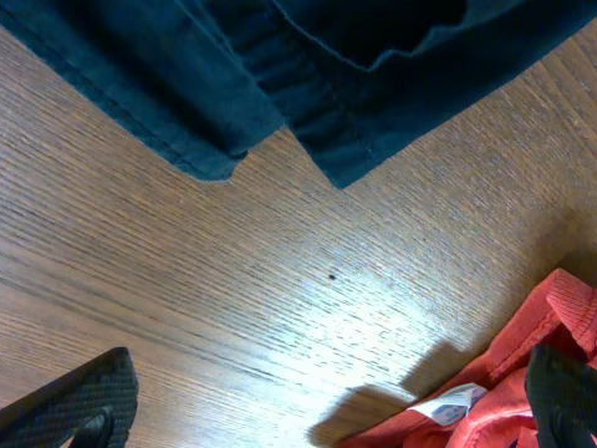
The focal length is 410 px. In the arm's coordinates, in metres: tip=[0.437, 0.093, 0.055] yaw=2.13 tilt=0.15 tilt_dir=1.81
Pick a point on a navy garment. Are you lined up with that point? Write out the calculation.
Navy garment: pixel (207, 70)
Spot straight below the gripper: (307, 233)
Gap right in the picture ≈ -0.024 m
Gap up in the picture ≈ 0.062 m
Picture right, in the arm's axes = (cos(yaw), sin(yaw)) = (cos(2.13), sin(2.13)) = (-0.531, 0.848)
Picture up, in the arm's axes = (-sin(yaw), cos(yaw)) = (-0.848, -0.531)
Move = gap right · picture right + gap up · picture up = -0.024 · (-0.531, 0.848) + 0.062 · (-0.848, -0.531) = (-0.040, -0.053) m
Goal = tip + move = (0.437, 0.093) + (-0.040, -0.053) = (0.397, 0.040) m
Length of the move = √((-0.040)² + (-0.053)²) = 0.066 m
Lined up (within 0.02 m)? 0.066 ≥ 0.02, so no
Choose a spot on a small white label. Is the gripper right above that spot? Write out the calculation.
Small white label: pixel (448, 408)
Spot straight below the gripper: (307, 233)
Gap right in the picture ≈ 0.068 m
Gap up in the picture ≈ -0.103 m
Picture right, in the arm's axes = (cos(yaw), sin(yaw)) = (cos(2.13), sin(2.13)) = (-0.531, 0.848)
Picture up, in the arm's axes = (-sin(yaw), cos(yaw)) = (-0.848, -0.531)
Move = gap right · picture right + gap up · picture up = 0.068 · (-0.531, 0.848) + (-0.103) · (-0.848, -0.531) = (0.051, 0.112) m
Goal = tip + move = (0.437, 0.093) + (0.051, 0.112) = (0.488, 0.205) m
Length of the move = √(0.051² + 0.112²) = 0.123 m
Lined up (within 0.02 m)? 0.123 ≥ 0.02, so no
